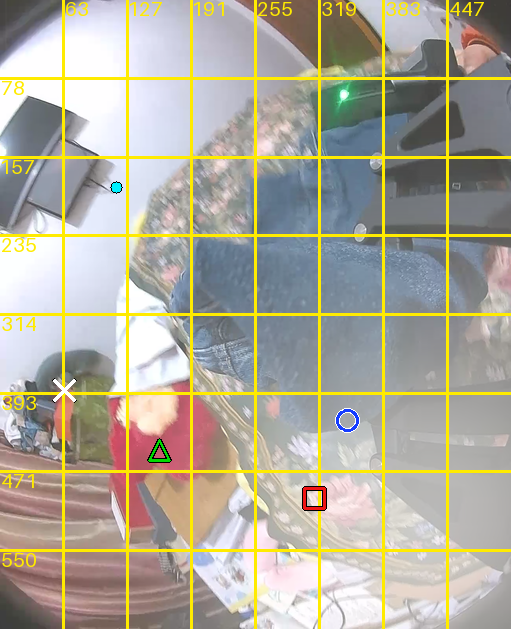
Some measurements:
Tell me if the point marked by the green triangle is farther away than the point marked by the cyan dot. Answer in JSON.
{"result": false}
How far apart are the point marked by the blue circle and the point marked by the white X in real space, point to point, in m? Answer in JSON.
{"result_m": 1.542}
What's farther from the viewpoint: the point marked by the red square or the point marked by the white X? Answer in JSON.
{"result": "point marked by the white X"}
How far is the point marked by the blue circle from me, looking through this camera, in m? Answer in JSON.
{"result_m": 0.061}
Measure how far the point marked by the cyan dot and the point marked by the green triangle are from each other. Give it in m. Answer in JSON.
{"result_m": 1.396}
